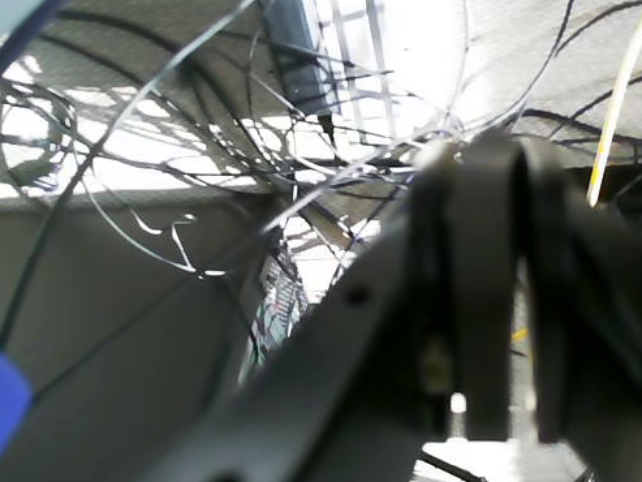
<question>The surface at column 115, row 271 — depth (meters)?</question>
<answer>Approx. 0.864 meters</answer>
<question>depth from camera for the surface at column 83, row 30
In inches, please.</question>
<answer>Approx. 30.0 inches</answer>
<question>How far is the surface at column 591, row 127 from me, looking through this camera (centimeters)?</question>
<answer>Approx. 71.6 centimeters</answer>
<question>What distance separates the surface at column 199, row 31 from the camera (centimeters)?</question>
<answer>Approx. 73.4 centimeters</answer>
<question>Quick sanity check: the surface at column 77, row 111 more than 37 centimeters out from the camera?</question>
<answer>Yes</answer>
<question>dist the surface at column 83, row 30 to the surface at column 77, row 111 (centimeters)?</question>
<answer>Approx. 10.2 centimeters</answer>
